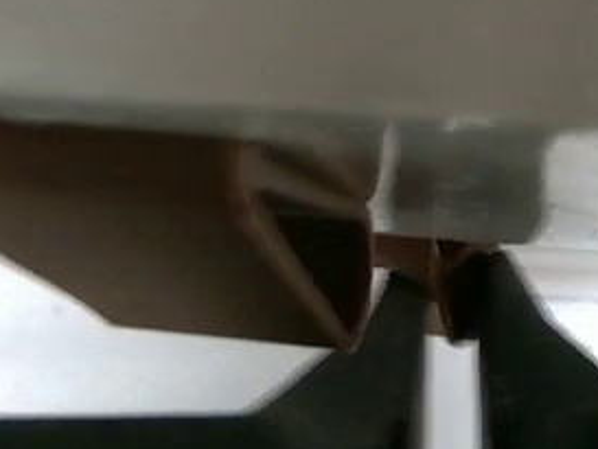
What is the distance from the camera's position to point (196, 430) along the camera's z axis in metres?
0.04

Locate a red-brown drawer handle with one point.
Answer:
(167, 228)

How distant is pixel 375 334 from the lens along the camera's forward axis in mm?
105

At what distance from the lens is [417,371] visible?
0.317 feet

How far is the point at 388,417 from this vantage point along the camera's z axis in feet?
0.26

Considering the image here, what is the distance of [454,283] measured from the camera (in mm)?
126

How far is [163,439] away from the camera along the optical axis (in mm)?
36
